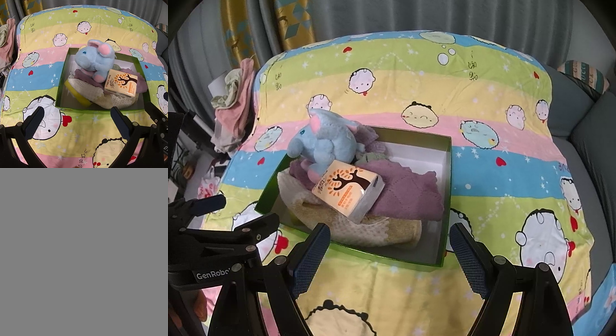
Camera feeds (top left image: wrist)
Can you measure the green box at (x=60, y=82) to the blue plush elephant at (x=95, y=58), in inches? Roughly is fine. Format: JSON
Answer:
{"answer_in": 4}
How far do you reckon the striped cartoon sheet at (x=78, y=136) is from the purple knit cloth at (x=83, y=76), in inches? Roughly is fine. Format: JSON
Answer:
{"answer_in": 7}
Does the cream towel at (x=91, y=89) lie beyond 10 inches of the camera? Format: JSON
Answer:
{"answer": false}
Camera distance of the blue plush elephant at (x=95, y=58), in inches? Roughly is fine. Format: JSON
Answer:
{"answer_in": 7}
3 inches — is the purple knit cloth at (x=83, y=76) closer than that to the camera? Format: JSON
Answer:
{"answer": false}
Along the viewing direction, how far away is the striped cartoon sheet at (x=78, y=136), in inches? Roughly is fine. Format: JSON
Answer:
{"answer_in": 8}
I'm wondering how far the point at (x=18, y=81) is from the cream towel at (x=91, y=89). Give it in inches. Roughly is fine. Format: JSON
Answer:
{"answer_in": 12}
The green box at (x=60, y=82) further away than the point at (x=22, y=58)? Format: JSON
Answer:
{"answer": false}
